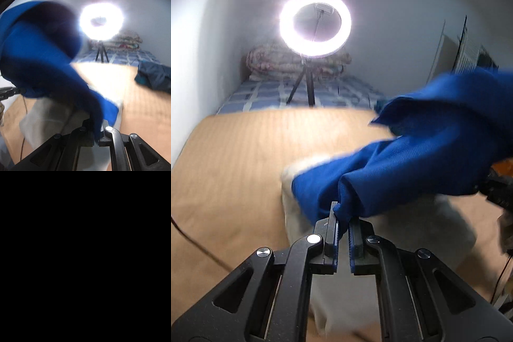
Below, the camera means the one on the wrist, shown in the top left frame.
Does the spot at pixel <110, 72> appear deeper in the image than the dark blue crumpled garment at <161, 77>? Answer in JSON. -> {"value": true}
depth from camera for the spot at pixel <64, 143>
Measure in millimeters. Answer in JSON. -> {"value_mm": 60}
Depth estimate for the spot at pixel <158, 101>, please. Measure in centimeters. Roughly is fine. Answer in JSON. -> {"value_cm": 22}
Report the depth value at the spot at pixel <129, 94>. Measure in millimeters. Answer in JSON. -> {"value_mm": 287}
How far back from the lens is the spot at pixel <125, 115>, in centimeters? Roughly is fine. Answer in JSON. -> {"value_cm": 22}
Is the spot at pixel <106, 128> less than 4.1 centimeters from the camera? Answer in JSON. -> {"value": false}
